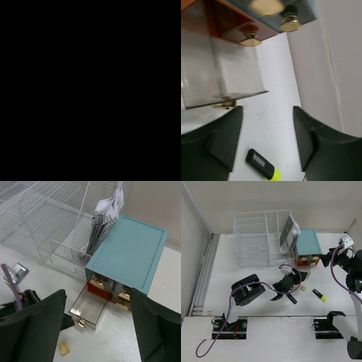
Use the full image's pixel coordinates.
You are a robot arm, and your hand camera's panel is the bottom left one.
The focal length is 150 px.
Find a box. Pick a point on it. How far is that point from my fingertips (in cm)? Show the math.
Where the fingertips would meet: pixel (97, 291), depth ≈ 14.9 cm
Box: pixel (128, 252), depth ≈ 40.2 cm
Ahead = object depth − fingertip depth = 40.2 − 14.9 = 25.3 cm
Right of the fingertips ≈ 7.5 cm
Down from the fingertips ≈ -7.2 cm
Total distance = √(ahead² + right² + down²) = √(25.3² + 7.5² + (-7.2)²) = 27.4 cm
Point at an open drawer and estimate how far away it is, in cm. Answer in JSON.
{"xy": [89, 309], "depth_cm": 46.4}
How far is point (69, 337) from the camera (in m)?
0.419
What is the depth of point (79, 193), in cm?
64.2
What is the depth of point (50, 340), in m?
0.105
